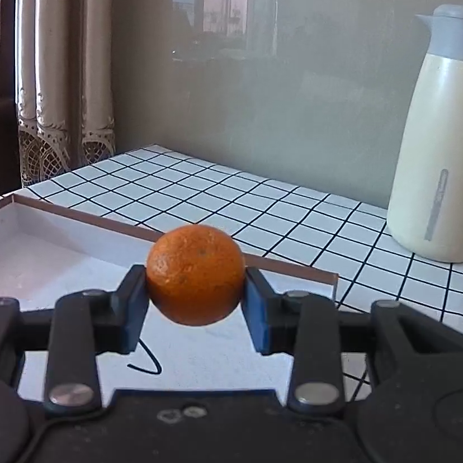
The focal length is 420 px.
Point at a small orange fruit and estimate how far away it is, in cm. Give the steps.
Location: (194, 265)
Edges: (146, 275), (244, 275)
Size in the image = 244 − 146 = 98 px
True size ≈ 3.1 cm
Depth = focal length × true size / size in the image = 420 × 3.1 / 98 = 13.3 cm
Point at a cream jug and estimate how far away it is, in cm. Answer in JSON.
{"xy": [458, 126], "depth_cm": 35.5}
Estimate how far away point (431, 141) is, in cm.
37.9
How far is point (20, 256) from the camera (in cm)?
38.2
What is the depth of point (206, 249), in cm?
13.2
